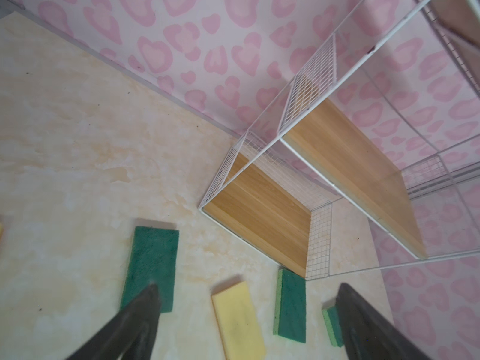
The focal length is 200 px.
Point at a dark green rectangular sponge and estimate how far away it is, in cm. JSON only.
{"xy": [155, 243], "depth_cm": 32.0}
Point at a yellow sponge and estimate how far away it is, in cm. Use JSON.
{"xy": [241, 333], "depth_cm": 33.7}
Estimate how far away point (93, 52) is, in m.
0.435
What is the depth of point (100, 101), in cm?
38.9
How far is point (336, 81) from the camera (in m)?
0.195
